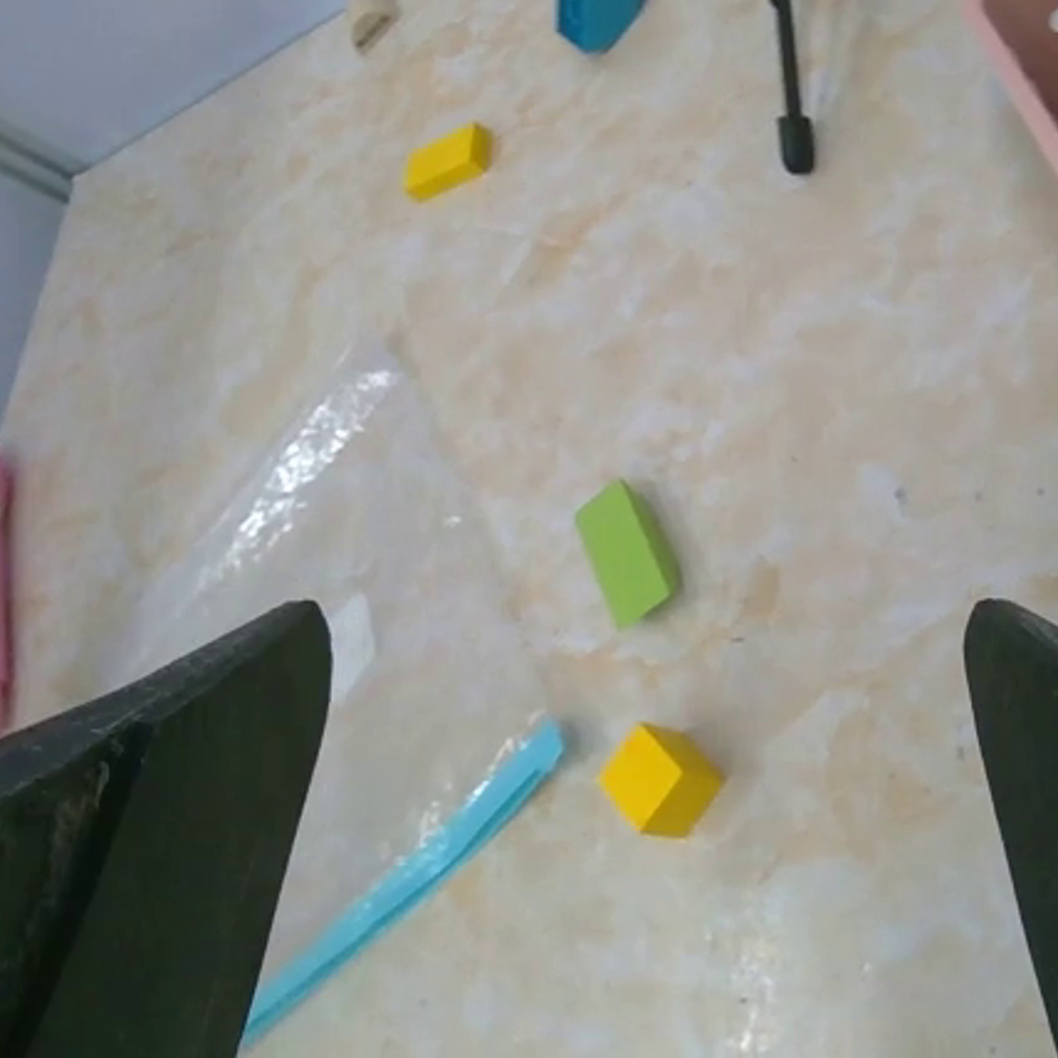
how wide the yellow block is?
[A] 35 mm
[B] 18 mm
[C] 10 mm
A

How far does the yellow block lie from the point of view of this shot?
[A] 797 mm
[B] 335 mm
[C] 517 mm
B

